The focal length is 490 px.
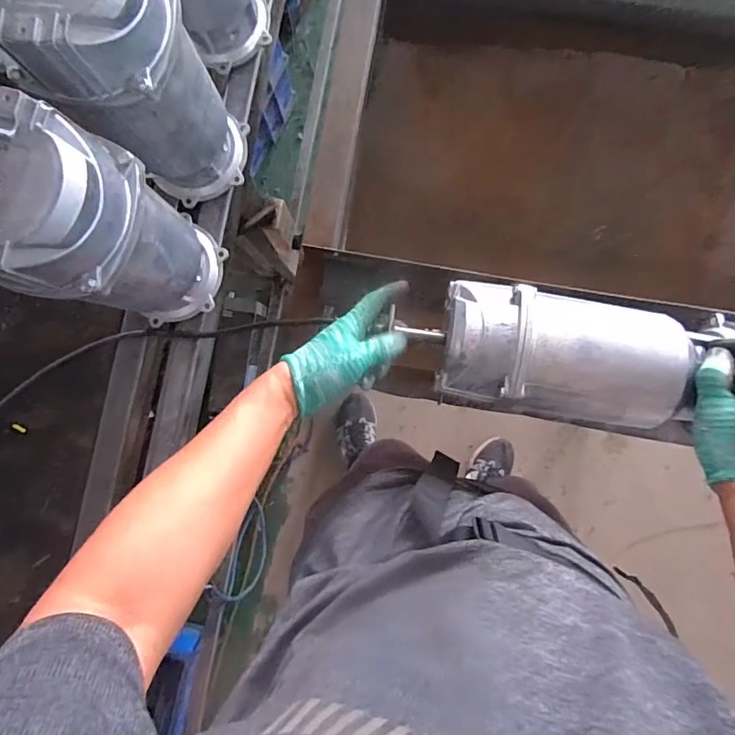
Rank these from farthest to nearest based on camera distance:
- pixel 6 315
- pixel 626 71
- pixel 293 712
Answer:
1. pixel 626 71
2. pixel 6 315
3. pixel 293 712

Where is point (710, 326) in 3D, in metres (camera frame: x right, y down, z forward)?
(0.374, -0.047, 0.534)

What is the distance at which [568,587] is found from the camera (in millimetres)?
341

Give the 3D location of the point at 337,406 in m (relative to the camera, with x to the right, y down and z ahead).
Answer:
(-0.084, 0.101, 1.365)

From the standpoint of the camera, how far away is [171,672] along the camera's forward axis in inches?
47.95

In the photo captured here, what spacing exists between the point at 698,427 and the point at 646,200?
1.398 feet

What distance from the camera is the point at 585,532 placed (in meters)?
1.358

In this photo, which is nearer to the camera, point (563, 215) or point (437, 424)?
point (563, 215)

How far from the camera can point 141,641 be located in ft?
1.117

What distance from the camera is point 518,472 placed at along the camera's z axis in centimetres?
139.1

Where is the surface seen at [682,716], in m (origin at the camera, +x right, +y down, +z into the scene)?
(0.162, 0.178, 0.269)

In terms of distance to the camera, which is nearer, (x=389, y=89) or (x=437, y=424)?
(x=389, y=89)

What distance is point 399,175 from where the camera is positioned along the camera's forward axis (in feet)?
2.660

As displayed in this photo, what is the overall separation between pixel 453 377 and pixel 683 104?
1.891 feet

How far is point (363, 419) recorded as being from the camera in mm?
1363

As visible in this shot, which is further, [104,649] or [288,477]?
[288,477]

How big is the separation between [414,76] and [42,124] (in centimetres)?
60.2

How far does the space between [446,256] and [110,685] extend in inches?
29.19

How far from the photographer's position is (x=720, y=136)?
713mm

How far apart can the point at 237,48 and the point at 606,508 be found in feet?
4.518

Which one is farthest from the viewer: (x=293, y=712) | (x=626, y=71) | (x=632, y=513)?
(x=632, y=513)

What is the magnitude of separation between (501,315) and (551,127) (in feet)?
1.458

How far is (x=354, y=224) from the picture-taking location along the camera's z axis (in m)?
0.830
